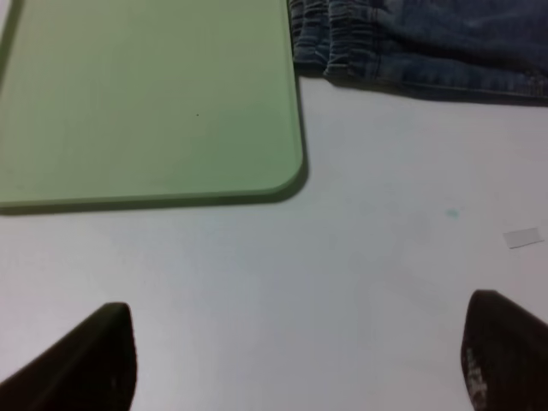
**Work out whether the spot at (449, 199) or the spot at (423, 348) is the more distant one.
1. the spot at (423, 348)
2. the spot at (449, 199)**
2

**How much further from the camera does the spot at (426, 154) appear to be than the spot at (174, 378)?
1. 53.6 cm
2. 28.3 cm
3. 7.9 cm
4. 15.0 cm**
3

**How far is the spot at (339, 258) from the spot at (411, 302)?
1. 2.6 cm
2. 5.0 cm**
2

